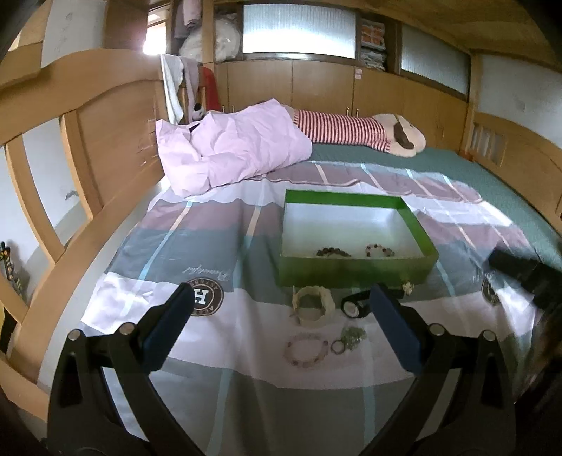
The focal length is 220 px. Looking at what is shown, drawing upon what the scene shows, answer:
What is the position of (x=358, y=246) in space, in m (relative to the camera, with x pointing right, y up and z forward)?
(0.156, -0.048, 0.418)

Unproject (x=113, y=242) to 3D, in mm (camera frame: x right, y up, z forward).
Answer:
(-386, -47, 387)

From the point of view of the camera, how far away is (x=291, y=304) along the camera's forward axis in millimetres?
312

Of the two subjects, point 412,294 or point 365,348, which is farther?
point 412,294

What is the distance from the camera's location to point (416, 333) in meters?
0.062

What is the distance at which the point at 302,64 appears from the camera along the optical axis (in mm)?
1012

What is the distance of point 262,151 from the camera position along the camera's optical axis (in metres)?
0.660

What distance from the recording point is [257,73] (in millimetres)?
1037

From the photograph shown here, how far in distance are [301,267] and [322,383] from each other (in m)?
0.169

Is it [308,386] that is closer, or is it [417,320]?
[417,320]

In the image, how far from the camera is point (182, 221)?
48.0cm

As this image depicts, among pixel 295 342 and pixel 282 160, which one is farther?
pixel 282 160

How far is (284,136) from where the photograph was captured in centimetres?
72.0

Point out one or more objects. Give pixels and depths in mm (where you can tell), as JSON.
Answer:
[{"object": "wooden headboard", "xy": [88, 147]}, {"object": "cream woven band", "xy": [313, 306]}, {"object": "striped plush toy", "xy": [355, 132], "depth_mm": 1019}, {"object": "pink bead bracelet", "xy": [307, 350]}, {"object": "black watch", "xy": [354, 306], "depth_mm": 295}, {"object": "pink quilt", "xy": [232, 147], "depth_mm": 632}]

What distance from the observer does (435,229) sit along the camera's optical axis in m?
0.446

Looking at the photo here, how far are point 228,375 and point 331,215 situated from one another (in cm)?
38.8

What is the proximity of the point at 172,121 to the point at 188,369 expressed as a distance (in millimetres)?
743

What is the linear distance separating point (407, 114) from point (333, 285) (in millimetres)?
1417
